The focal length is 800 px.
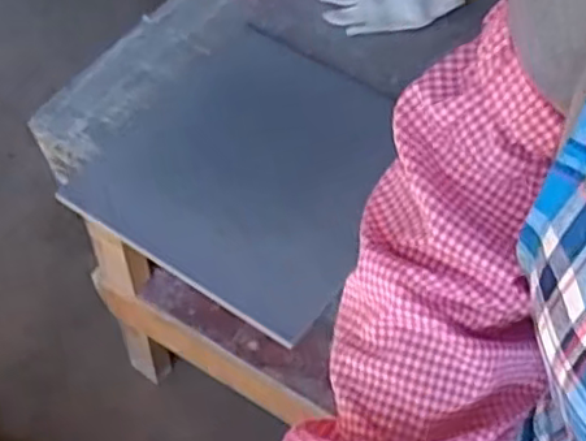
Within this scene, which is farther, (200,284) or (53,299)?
(53,299)

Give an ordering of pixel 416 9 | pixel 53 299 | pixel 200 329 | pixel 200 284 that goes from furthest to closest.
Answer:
pixel 53 299
pixel 200 329
pixel 416 9
pixel 200 284

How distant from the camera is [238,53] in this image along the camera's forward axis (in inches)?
39.43

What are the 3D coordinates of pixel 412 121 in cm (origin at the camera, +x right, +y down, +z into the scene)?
(5.2, -4.2, 35.1)

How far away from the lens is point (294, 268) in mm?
819

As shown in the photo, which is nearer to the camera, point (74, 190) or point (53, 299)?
point (74, 190)

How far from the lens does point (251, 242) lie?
841mm

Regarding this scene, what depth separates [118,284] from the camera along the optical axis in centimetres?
117.7

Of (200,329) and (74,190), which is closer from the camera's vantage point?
(74,190)

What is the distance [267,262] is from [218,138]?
0.582 feet

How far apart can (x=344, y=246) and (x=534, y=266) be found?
574mm

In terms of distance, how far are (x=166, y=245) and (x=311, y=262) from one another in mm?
147

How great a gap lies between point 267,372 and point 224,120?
34.7 centimetres

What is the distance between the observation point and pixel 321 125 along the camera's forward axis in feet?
3.09

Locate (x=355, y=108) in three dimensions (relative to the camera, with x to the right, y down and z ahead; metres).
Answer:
(0.074, -0.128, 0.952)

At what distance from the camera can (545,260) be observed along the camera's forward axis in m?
0.26

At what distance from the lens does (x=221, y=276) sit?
31.54 inches

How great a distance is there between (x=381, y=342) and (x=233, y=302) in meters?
0.45

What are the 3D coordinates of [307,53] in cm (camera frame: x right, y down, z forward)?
(1.9, -19.8, 99.9)

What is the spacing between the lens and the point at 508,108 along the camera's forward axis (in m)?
0.32

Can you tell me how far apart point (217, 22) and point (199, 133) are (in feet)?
0.57

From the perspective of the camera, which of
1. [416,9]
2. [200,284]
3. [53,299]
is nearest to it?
[200,284]

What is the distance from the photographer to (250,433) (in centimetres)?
136.2
